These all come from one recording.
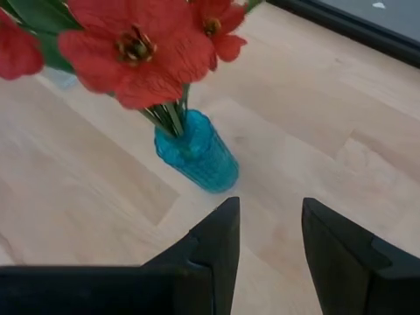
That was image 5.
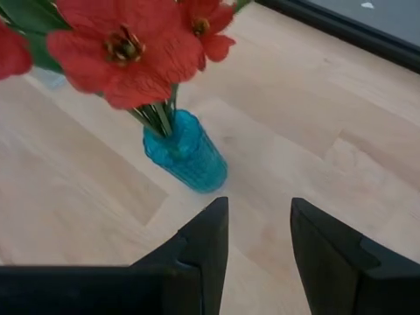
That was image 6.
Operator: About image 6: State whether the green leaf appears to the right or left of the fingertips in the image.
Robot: Left.
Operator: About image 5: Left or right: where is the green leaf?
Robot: Left.
